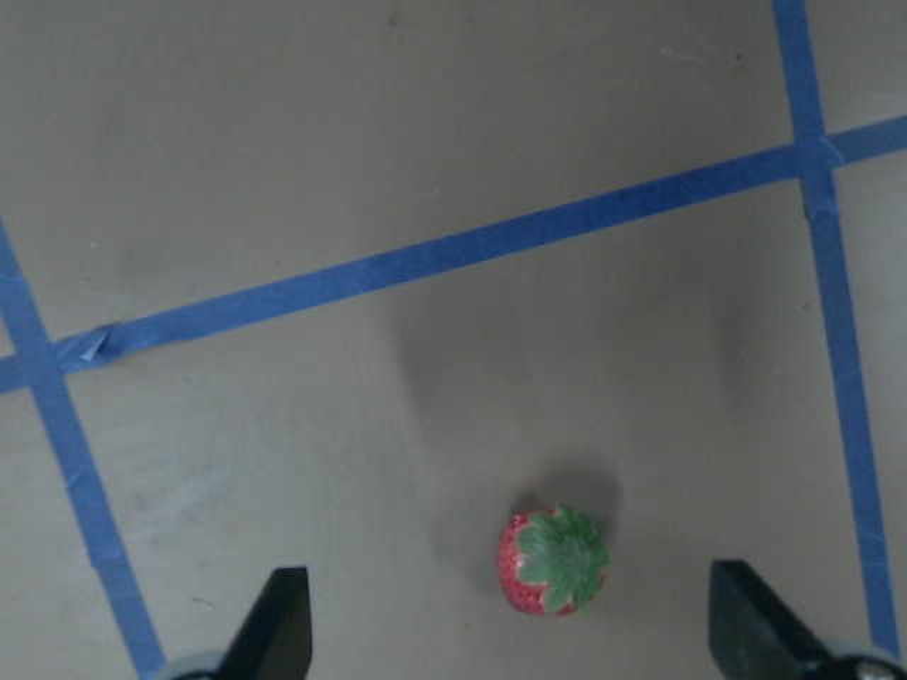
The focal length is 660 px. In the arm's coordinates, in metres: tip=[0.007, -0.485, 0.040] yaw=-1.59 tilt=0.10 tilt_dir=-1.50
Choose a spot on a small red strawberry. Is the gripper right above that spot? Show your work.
Small red strawberry: at (553, 553)
Spot straight below the gripper: (481, 511)
Error right in the image ~ 0.017 m
Error up in the image ~ -0.004 m
Image right, in the arm's axes = (cos(yaw), sin(yaw)) = (cos(-1.59), sin(-1.59)) = (-0.019, -1.000)
Image up, in the arm's axes = (-sin(yaw), cos(yaw)) = (1.000, -0.019)
Move = error right * image right + error up * image up = 0.017 * (-0.019, -1.000) + (-0.004) * (1.000, -0.019) = (-0.004, -0.017) m
Target = tip + move = (0.007, -0.485) + (-0.004, -0.017) = (0.003, -0.502) m
Length of the move = sqrt((-0.004)**2 + (-0.017)**2) = 0.017 m
Lined up (within 0.02 m)? 0.017 < 0.02, so yes
